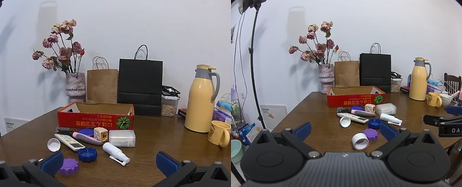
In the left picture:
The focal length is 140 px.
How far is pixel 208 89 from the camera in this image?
1.763ft

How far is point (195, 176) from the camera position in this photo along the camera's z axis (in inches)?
2.66

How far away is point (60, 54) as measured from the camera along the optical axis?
751 mm

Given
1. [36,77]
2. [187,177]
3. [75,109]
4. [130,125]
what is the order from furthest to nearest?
[36,77], [75,109], [130,125], [187,177]

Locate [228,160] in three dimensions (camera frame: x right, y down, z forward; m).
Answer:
(0.381, 0.197, 0.320)

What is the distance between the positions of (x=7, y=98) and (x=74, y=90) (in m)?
0.856

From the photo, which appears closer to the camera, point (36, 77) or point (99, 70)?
point (99, 70)

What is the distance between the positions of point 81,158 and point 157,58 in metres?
0.765

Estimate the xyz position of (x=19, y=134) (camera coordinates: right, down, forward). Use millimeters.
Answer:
(-402, 154, 479)

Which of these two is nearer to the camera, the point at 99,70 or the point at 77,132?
the point at 77,132

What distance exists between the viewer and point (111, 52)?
91.8 cm

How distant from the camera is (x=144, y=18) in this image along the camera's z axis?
2.797 feet

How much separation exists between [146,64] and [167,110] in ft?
0.977

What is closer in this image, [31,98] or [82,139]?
[82,139]

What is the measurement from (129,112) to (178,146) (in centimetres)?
35.7

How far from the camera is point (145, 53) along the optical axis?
2.909ft

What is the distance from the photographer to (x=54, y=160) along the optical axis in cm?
9.8

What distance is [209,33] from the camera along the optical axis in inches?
31.02

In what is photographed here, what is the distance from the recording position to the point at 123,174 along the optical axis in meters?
0.294

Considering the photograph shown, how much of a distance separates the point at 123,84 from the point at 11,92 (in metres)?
1.059

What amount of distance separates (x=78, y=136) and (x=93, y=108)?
348 millimetres

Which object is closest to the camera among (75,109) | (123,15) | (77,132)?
(77,132)

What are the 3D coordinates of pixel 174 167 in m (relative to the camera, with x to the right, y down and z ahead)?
(0.044, 0.052, 0.086)
